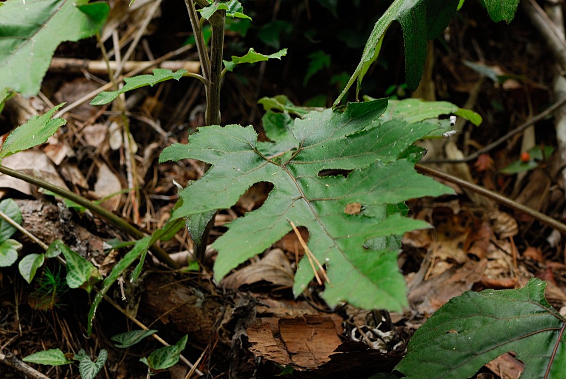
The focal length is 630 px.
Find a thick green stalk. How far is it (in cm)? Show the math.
Location: (215, 71)
Edges: (211, 124), (220, 10)
Span in pixels = √((220 - 211)² + (124 - 10)²) = 114 px
Actual span ≈ 9.3 cm
Distance = focal length × actual span / span in pixels = 630 × 9.3 / 114 = 51.4 cm
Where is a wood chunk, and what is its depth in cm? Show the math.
Location: (295, 340)
Edges: (248, 339), (340, 341)
Span in pixels = √((340 - 248)² + (341 - 339)²) = 92 px
Actual span ≈ 7.7 cm
Distance = focal length × actual span / span in pixels = 630 × 7.7 / 92 = 52.7 cm
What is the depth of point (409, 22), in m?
0.47
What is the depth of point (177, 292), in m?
0.58
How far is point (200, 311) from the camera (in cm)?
57.0
